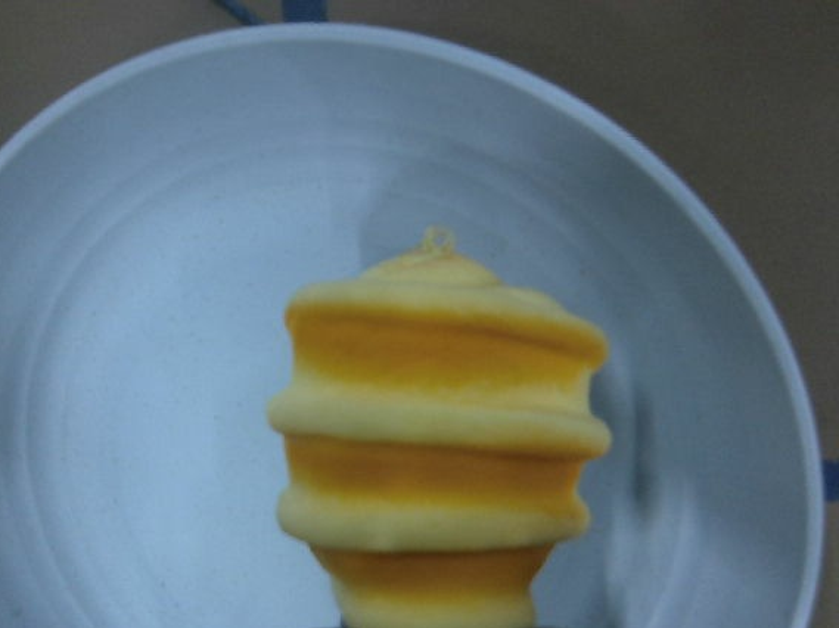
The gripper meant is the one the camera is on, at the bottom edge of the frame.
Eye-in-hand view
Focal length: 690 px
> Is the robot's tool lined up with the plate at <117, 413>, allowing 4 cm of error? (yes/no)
No.
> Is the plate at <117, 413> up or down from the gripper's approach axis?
Shift up.
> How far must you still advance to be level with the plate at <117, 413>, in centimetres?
2.6 cm along the approach axis.
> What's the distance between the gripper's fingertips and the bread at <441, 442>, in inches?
2.7 in in a straight line.
